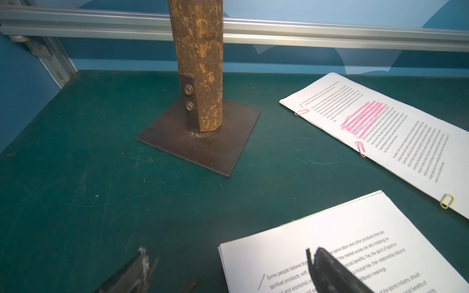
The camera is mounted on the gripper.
The trunk at pixel (198, 64) is to the right of the end effector, true?
No.
Quick one: lateral offset from the jaws to the dark base plate at pixel (198, 152)? (Unit: inches)
left by 1.7
How far must you still advance to be level with the trunk at pixel (198, 64)? (Unit: inches) Just the number.
5.1
if the hand moves 3.2 inches straight ahead, does it still fall short of the dark base plate at pixel (198, 152)
Yes.
